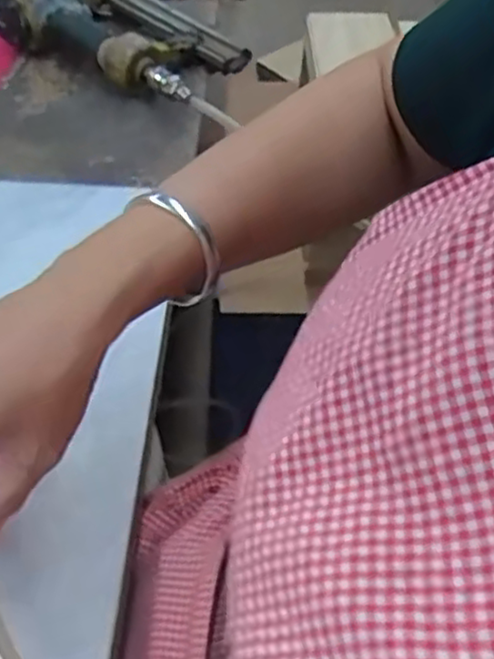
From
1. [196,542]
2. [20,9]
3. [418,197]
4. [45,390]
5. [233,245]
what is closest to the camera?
[418,197]

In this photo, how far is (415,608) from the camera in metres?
0.16

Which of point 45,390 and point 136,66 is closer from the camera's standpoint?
point 45,390

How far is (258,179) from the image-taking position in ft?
1.16

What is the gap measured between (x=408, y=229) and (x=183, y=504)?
288 millimetres

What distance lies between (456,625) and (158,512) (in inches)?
13.58

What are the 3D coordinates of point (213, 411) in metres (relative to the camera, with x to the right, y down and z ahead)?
(-0.050, 0.120, 1.030)

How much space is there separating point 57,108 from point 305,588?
0.61 m

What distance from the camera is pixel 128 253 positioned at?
32.3cm

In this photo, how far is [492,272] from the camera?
0.18 metres

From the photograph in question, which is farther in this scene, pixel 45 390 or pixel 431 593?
pixel 45 390

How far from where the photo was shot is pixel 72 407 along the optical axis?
0.31 metres

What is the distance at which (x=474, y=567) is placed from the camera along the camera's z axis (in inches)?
6.45

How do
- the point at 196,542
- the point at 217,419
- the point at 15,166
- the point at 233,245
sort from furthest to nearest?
the point at 217,419, the point at 15,166, the point at 196,542, the point at 233,245

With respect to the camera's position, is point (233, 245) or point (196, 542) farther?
point (196, 542)

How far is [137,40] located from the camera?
66.0 centimetres

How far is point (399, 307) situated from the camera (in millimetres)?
243

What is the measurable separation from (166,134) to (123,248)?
0.35 m

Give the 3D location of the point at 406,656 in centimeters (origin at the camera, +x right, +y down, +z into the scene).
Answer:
(3.4, 7.1, 15.7)

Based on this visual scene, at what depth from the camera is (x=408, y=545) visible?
0.576 feet

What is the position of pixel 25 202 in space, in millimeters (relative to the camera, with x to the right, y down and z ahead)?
(-179, -103, 559)

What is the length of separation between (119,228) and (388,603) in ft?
0.74

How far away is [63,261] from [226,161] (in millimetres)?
97
